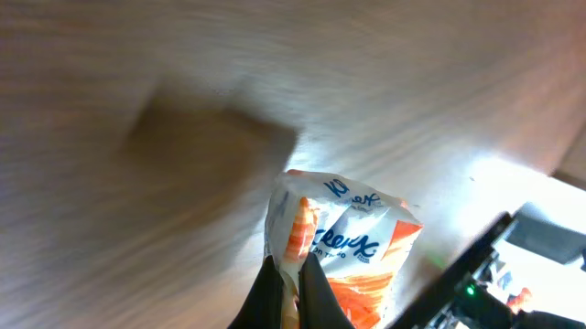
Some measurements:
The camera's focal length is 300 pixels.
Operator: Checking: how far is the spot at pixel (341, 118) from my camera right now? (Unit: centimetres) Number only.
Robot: 12.5
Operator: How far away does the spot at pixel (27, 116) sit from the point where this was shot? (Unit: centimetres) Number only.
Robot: 6.3
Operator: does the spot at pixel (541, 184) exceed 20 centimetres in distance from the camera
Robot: yep
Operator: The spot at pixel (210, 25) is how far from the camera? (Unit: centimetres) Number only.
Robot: 7.6
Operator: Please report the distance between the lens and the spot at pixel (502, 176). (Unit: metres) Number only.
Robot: 0.354
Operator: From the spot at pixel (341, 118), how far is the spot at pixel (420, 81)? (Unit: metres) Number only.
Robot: 0.055
